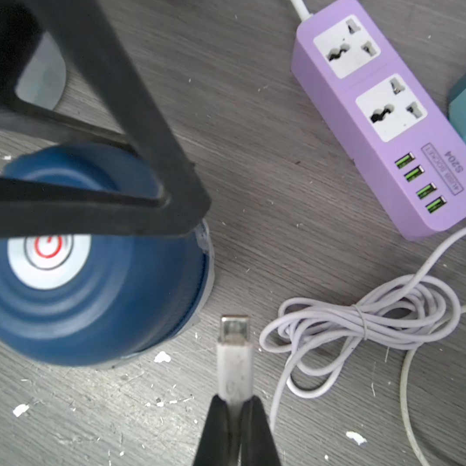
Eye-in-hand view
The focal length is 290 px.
**Okay, and how long is the purple power strip?**
155 mm

**Range to the purple power strip?**
175 mm

